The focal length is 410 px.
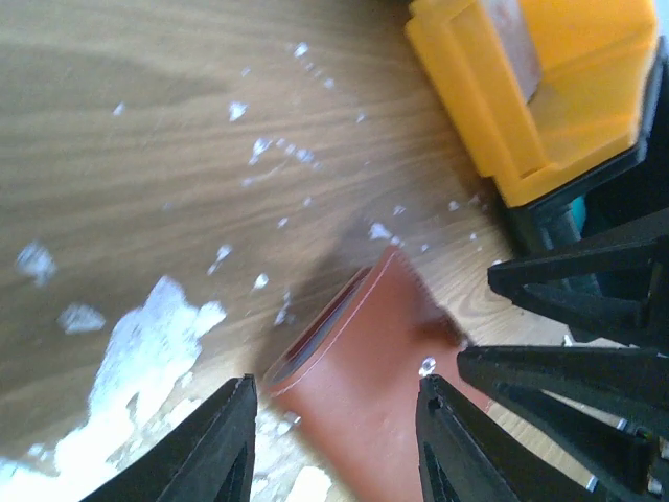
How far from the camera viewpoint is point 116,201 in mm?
122

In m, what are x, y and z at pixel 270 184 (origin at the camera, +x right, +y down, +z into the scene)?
(-0.024, -0.027, 0.158)

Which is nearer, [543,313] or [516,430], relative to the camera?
[543,313]

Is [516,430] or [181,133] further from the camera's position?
[516,430]

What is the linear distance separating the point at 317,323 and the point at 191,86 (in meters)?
0.099

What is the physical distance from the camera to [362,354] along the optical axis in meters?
0.157

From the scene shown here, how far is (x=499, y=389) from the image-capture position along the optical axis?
0.478ft

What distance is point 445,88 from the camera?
22.3 cm

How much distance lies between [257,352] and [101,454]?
0.055 metres

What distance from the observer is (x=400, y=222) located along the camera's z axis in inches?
8.10

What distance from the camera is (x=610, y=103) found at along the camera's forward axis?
23.5 centimetres

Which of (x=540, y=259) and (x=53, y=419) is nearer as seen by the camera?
(x=53, y=419)

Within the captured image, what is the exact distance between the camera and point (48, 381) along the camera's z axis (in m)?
0.108

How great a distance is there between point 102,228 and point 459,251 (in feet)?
0.605

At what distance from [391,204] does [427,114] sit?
6.3cm

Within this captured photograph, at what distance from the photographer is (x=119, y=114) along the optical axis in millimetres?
124

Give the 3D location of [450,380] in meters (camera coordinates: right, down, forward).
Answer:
(0.054, 0.058, 0.190)
